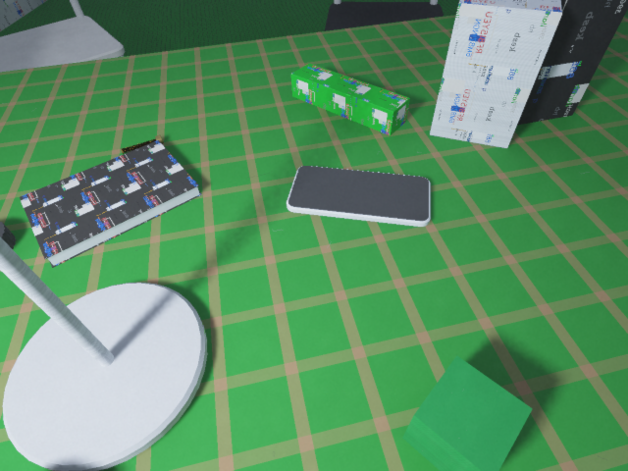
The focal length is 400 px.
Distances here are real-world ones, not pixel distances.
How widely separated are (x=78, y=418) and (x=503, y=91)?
528 millimetres

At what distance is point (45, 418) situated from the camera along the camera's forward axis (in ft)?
0.966

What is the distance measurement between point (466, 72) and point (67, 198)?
0.483 meters

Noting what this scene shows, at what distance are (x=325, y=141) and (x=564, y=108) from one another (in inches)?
13.09

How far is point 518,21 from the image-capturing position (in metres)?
0.407

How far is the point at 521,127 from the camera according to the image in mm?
543

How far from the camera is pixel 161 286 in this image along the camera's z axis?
37.3 centimetres

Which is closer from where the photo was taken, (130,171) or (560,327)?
(560,327)

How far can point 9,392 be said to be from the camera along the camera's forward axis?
0.308 meters

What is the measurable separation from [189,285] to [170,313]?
0.042 metres

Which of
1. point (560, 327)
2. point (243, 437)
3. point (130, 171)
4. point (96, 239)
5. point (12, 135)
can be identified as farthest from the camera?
point (12, 135)

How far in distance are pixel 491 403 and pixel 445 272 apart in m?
0.152

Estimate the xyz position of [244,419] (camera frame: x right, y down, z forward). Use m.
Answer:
(-0.053, 0.141, 0.303)

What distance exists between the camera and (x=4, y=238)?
0.413 m

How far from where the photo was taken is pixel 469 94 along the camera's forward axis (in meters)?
0.479

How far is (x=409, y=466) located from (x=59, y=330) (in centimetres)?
30.6

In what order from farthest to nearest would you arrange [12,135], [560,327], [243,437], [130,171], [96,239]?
[12,135], [130,171], [96,239], [560,327], [243,437]

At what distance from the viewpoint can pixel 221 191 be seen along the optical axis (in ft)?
1.557

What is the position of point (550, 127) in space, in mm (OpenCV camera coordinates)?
(324, -148, 541)

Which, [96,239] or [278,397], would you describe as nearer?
[278,397]

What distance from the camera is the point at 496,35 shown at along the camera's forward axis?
1.391 feet

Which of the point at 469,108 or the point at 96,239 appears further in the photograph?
the point at 469,108

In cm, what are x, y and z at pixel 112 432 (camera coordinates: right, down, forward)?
(-14.6, 14.2, 28.7)
